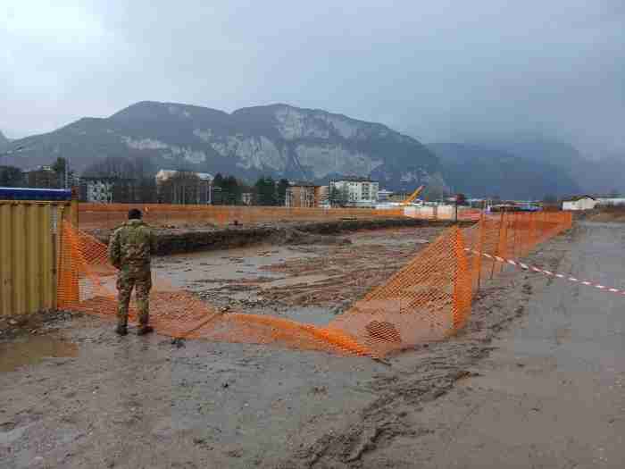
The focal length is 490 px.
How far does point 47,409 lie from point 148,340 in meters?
2.26

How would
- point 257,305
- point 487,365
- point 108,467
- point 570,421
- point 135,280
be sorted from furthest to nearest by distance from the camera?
point 257,305, point 135,280, point 487,365, point 570,421, point 108,467

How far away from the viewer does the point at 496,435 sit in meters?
4.16

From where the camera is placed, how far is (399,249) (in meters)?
24.8

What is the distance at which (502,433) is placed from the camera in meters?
4.20

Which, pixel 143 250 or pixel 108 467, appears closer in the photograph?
pixel 108 467

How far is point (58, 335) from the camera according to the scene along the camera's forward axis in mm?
7238

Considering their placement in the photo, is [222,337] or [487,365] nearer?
[487,365]

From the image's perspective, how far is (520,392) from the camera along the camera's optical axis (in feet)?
17.0

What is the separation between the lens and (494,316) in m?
8.67

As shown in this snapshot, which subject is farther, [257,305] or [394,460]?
[257,305]

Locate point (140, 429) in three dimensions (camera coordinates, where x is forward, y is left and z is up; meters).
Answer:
(4.29, 1.50, -1.70)

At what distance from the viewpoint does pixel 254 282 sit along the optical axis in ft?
45.5

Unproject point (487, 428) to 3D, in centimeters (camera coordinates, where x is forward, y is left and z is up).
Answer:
(431, -153, -170)

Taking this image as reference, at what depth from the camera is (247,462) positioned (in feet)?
12.3

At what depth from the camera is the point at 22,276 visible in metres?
7.81

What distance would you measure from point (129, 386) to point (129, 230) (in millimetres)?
2676

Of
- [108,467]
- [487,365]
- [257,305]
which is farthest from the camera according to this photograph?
[257,305]

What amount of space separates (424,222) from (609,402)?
52347mm

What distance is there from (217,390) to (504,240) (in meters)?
14.2

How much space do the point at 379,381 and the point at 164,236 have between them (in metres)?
18.8

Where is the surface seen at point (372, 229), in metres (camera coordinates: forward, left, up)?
(45.53, -5.59, 0.50)

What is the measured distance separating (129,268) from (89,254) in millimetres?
4986
